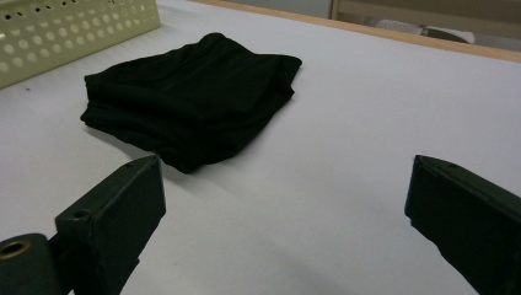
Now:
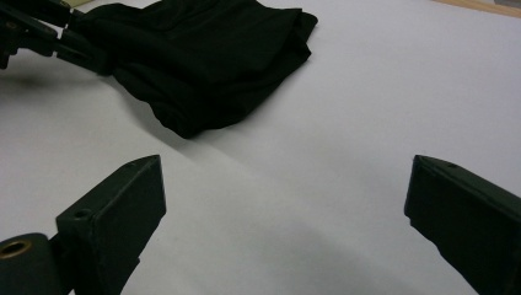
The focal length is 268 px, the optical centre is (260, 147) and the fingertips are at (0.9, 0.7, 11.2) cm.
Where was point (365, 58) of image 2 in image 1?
[345, 95]
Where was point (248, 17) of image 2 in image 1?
[237, 63]
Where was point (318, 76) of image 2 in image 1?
[303, 113]
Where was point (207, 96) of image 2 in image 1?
[204, 135]
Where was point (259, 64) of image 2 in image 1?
[249, 104]
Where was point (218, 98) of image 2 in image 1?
[213, 136]
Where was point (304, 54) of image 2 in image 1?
[287, 94]
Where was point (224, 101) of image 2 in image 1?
[219, 138]
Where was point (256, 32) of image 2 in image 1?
[246, 76]
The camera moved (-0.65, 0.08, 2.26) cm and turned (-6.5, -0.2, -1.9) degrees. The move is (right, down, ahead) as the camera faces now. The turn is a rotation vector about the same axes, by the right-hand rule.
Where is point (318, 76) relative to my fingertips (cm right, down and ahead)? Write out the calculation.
Same point in image 1: (303, 113)
Lens distortion: small, but the parallax is too slight for a reliable depth
Estimated depth ≈ 22.5 cm
Right of the camera = (x − centre x) × depth / focal length = (318 − 260) × 22.5 / 268 = 4.9 cm
Down from the camera = (y − centre y) × depth / focal length = (76 − 147) × 22.5 / 268 = -6.0 cm
From the fingertips = (right, down, depth) − fingertips = (4.9, -6.0, 22.5) − (0.9, 0.7, 11.2) = (4.0, -6.7, 11.3) cm
Between the fingers? no
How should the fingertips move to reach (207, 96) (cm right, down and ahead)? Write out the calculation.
Same point in image 1: (204, 135)
Lens distortion: small
With the camera's turn undone = (204, 135) rotated by (6.5, 0.2, 1.9) degrees = (205, 102)
Shift in y = 102 − 96 = 6 px, too small to triangulate
Estimated depth ≈ 19.5 cm
Right of the camera = (x − centre x) × depth / focal length = (207 − 260) × 19.5 / 268 = -3.9 cm
Down from the camera = (y − centre y) × depth / focal length = (96 − 147) × 19.5 / 268 = -3.7 cm
From the fingertips = (right, down, depth) − fingertips = (-3.9, -3.7, 19.5) − (0.9, 0.7, 11.2) = (-4.8, -4.4, 8.3) cm
Between the fingers? no
